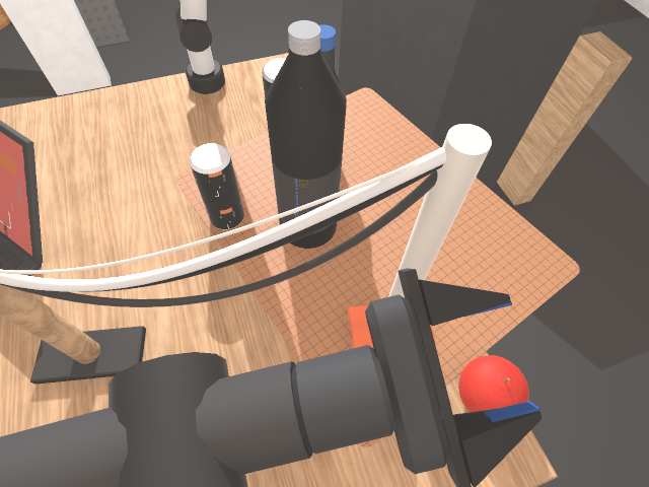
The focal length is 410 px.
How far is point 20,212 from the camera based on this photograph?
1.806 ft

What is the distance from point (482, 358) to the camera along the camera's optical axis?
48.1 cm

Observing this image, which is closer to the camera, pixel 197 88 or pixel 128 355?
pixel 128 355

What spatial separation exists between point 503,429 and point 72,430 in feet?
0.703

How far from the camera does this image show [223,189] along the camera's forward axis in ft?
1.814

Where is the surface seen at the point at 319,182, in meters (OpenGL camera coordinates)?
(-0.005, 0.073, -0.495)

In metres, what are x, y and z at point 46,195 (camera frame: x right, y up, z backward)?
(-0.445, 0.077, -0.661)

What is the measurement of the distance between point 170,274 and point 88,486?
196 millimetres

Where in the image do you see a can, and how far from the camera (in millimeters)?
(217, 185), 542 millimeters

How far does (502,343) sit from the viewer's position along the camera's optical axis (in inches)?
59.83

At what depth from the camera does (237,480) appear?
20.4 cm

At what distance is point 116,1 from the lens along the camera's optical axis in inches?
92.26

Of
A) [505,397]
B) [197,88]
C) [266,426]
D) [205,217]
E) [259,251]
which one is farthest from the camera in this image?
[197,88]

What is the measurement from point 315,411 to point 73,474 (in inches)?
4.46

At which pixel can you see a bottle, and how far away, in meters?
[305,129], 0.421 meters

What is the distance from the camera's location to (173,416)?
0.661 ft

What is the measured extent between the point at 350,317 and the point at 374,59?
1.454 metres

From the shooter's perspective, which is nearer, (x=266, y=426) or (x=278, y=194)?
(x=266, y=426)

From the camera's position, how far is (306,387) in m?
0.207
